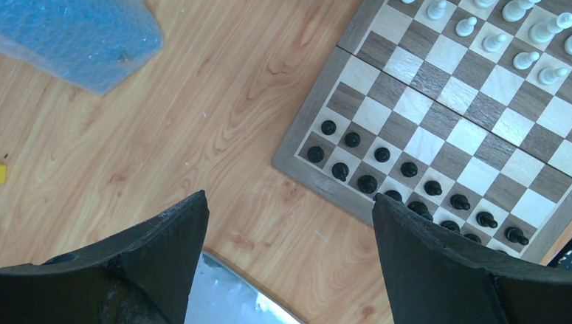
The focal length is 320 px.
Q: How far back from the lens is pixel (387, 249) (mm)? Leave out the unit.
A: 125
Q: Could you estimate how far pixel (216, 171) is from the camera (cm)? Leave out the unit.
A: 39.0
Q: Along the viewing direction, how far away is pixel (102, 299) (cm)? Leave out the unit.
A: 6.7
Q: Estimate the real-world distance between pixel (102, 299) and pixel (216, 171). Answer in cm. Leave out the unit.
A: 32.7
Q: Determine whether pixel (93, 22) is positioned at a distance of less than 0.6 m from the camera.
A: Yes
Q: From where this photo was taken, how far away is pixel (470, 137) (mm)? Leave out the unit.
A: 313
